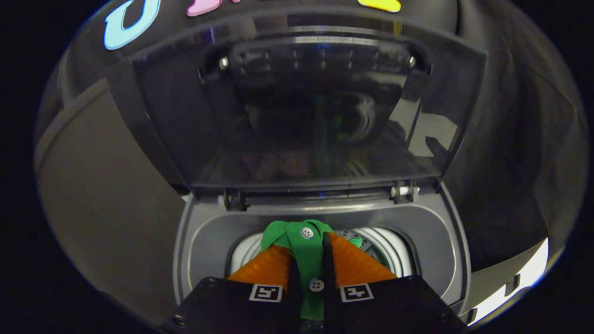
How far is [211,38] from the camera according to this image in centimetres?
11.9

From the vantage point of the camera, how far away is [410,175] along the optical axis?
0.224 meters

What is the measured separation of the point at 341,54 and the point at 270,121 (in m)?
0.097

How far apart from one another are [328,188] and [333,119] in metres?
0.103

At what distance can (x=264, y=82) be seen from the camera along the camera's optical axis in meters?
0.152

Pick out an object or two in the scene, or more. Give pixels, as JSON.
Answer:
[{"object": "paler band", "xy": [61, 125]}]

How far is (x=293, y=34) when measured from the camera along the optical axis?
12.1cm

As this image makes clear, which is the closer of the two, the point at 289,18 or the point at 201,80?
the point at 289,18

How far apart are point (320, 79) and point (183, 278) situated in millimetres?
295

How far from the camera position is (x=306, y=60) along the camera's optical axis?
0.453 feet

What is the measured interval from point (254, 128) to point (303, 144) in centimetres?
5.3

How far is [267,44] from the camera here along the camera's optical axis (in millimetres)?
128

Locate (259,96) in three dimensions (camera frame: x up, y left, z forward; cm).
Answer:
(7.3, 3.5, 16.2)

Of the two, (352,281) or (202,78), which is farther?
(202,78)

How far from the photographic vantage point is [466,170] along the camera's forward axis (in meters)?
0.505

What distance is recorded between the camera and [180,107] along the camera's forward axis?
0.167 metres

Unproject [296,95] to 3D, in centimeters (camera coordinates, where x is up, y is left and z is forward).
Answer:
(7.3, 0.1, 16.0)
